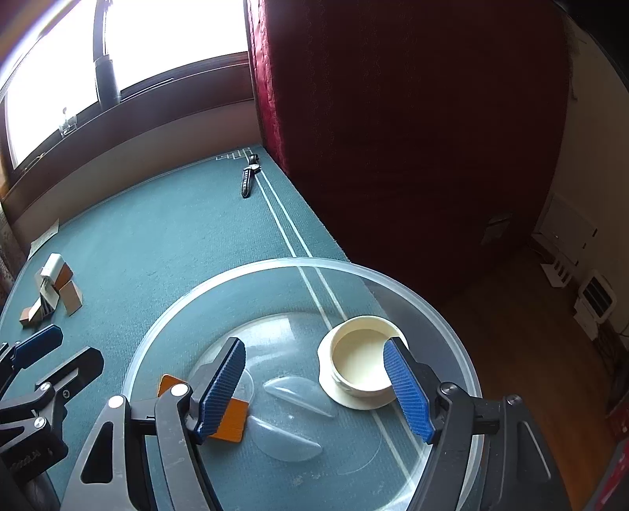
The range from the camera to the surface at 170,321 is 150 mm.
The range from the camera to the surface at 145,261 is 248 mm.
The range from the camera to the surface at 314,480 is 106 mm.
The range from the camera to the surface at 415,80 is 342 mm.
